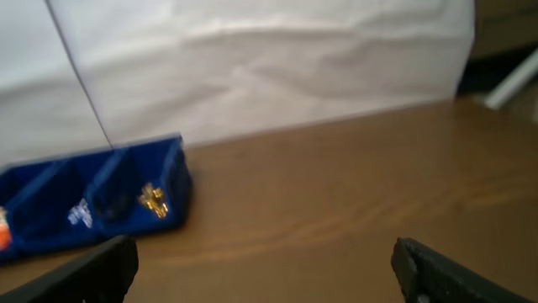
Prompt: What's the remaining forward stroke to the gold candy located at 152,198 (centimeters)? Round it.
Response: 27 centimeters

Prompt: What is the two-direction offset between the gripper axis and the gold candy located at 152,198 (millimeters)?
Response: 184 millimeters to the left and 188 millimeters down

